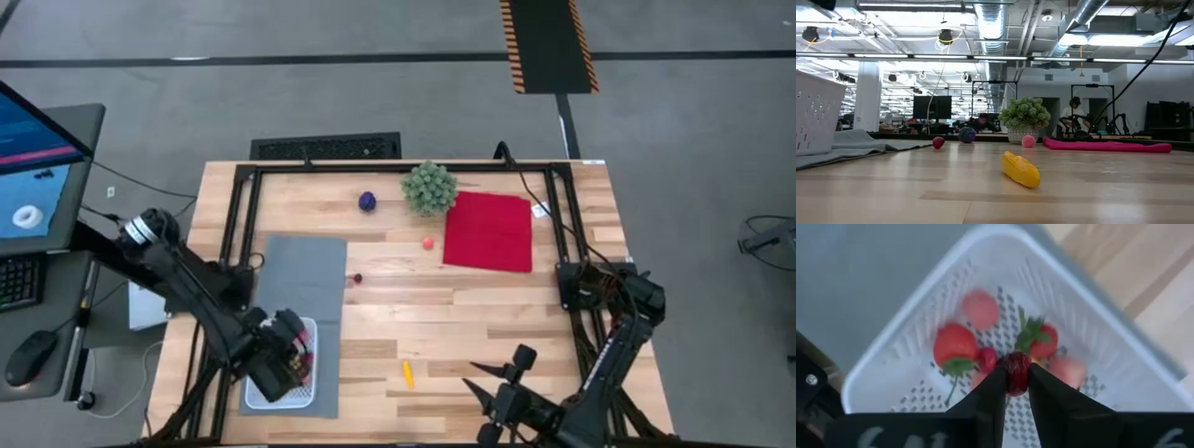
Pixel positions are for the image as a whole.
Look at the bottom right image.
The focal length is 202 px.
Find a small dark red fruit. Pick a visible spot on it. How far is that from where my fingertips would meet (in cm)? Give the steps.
Where the fingertips would meet: pixel (1015, 373), depth ≈ 11.0 cm
Small dark red fruit: pixel (1014, 370), depth ≈ 10.3 cm
Ahead = object depth − fingertip depth = 10.3 − 11.0 = -0.7 cm
Right of the fingertips ≈ -0.1 cm
Down from the fingertips ≈ -0.2 cm
Straight-line distance = √(ahead² + right² + down²) = √((-0.7)² + (-0.1)² + (-0.2)²) = 0.7 cm
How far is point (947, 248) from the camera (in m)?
0.186
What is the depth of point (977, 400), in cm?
6.6
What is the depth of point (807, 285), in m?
0.186
